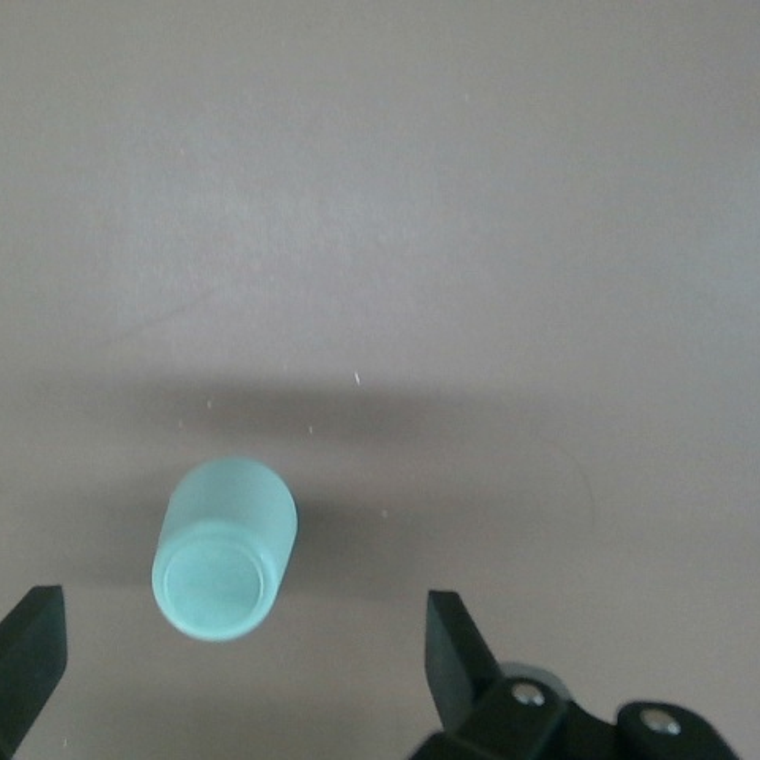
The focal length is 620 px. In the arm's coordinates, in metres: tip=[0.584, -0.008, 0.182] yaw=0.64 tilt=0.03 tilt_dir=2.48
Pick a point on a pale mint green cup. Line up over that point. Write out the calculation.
Pale mint green cup: at (224, 547)
Spot straight below the gripper: (272, 459)
Offset right in the image ≈ -0.019 m
Offset up in the image ≈ -0.020 m
Image right, in the arm's axes = (cos(yaw), sin(yaw)) = (cos(0.64), sin(0.64)) = (0.802, 0.597)
Image up, in the arm's axes = (-sin(yaw), cos(yaw)) = (-0.597, 0.802)
Move = offset right × image right + offset up × image up = -0.019 × (0.802, 0.597) + (-0.020) × (-0.597, 0.802) = (-0.003, -0.027) m
New position = tip + move = (0.584, -0.008) + (-0.003, -0.027) = (0.581, -0.035) m
Length of the move = √((-0.003)² + (-0.027)²) = 0.027 m
Lined up already (within 0.02 m)? 0.027 ≥ 0.02, so no
